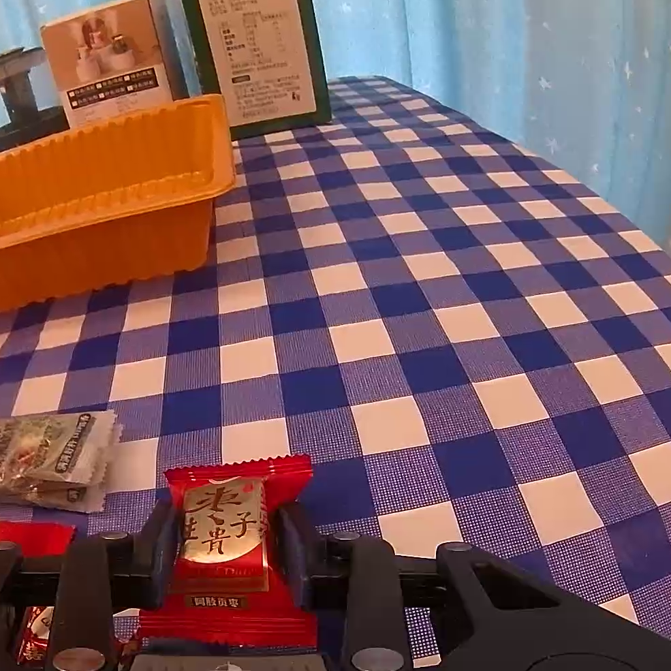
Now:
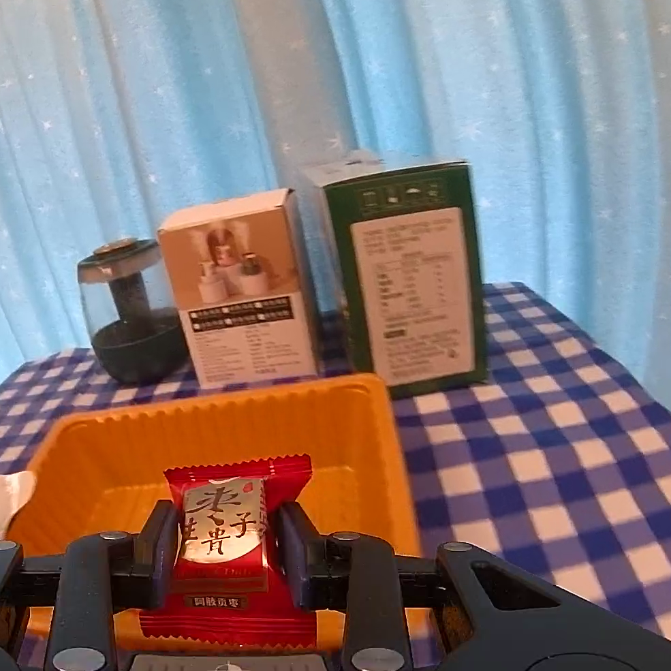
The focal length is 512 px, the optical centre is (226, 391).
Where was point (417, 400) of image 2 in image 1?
[268, 139]
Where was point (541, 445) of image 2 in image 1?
[374, 153]
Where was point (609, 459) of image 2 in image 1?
[439, 161]
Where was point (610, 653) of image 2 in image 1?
on the gripper
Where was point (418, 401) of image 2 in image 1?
[268, 140]
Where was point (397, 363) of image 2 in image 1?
[244, 104]
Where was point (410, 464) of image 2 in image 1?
[253, 168]
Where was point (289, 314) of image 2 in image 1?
[154, 83]
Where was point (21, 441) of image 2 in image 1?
out of view
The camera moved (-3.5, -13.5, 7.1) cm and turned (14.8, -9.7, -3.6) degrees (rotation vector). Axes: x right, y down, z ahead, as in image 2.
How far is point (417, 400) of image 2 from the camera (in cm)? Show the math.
In image 1: (268, 139)
Lens distortion: too large to triangulate
Depth by eye: about 44.3 cm
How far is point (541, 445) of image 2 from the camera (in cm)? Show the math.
In image 1: (374, 153)
Lens distortion: too large to triangulate
Depth by eye: about 34.1 cm
